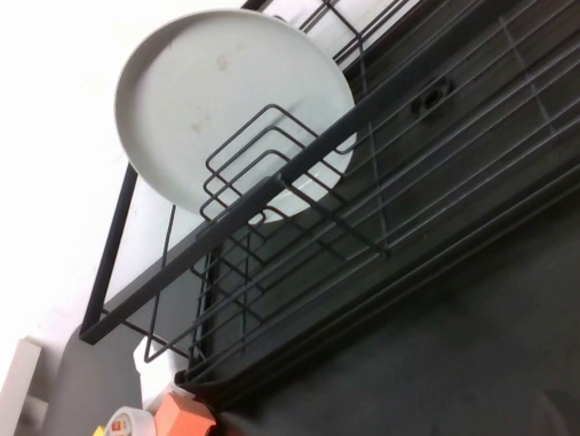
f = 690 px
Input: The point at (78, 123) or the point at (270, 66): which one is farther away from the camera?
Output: point at (78, 123)
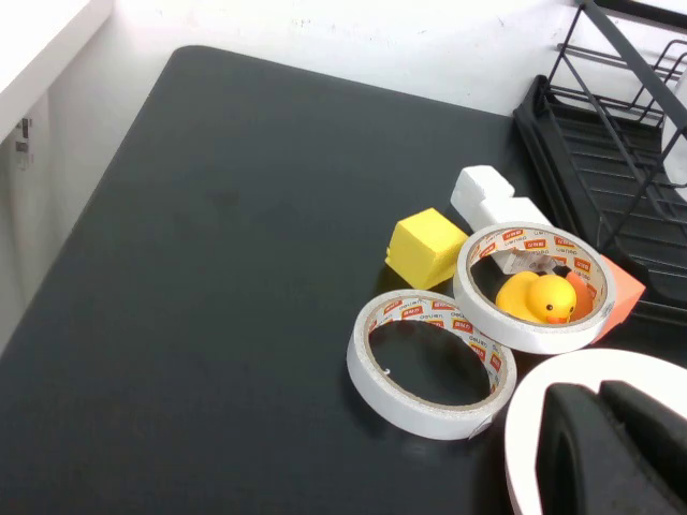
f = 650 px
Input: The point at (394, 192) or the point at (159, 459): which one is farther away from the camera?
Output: point at (394, 192)
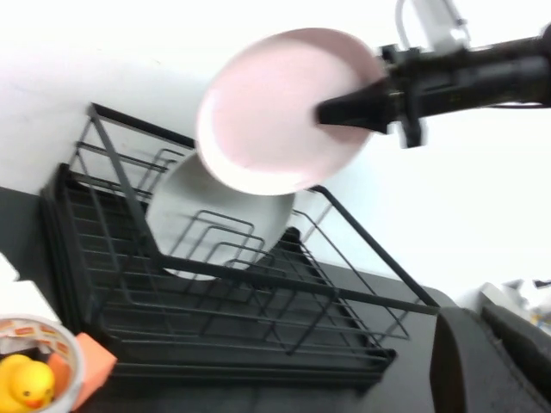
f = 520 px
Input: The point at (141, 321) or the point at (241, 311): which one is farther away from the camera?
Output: point at (241, 311)
